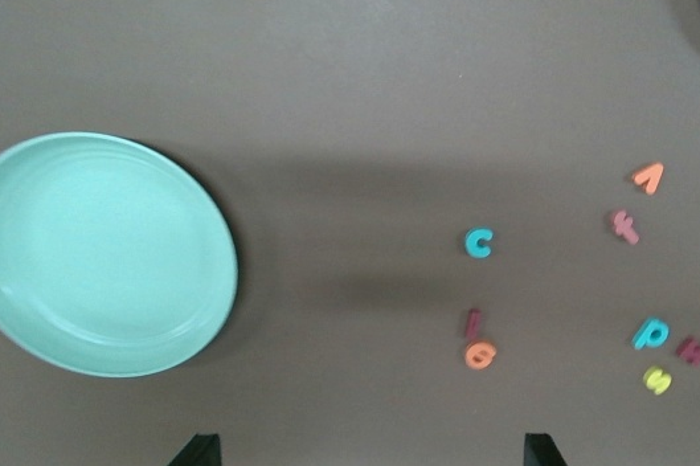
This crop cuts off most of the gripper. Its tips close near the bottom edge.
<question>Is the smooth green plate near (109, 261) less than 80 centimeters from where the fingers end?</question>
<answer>yes</answer>
